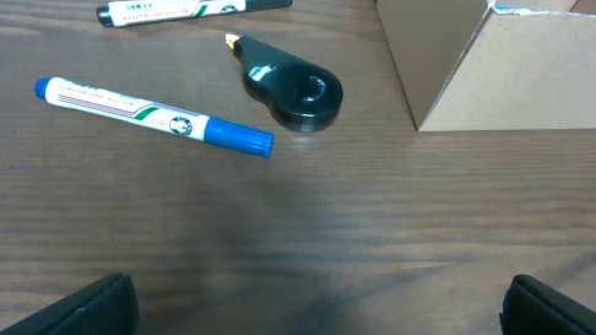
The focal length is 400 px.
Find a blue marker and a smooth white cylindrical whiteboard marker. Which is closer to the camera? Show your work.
Blue marker: at (140, 112), depth ~ 22.6 cm
Smooth white cylindrical whiteboard marker: at (122, 14), depth ~ 26.9 cm
Comparison: 22.6 < 26.9
Closer to the camera: blue marker
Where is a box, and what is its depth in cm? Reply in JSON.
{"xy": [568, 50], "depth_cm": 21.1}
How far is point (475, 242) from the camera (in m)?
0.228
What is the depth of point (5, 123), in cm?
22.6
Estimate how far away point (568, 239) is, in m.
0.237
